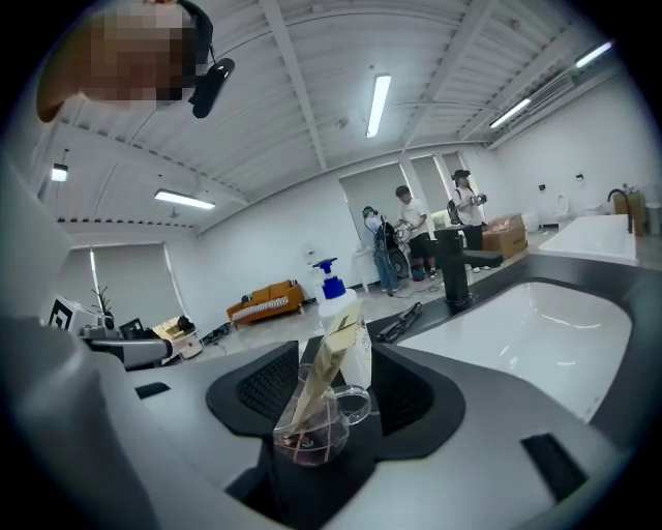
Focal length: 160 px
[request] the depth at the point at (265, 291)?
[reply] 340.0 centimeters
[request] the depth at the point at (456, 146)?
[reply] 283.3 centimeters
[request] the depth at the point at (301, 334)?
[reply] 213.7 centimeters
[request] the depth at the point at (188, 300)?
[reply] 280.8 centimeters
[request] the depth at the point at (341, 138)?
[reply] 234.7 centimeters
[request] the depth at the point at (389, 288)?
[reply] 262.5 centimeters
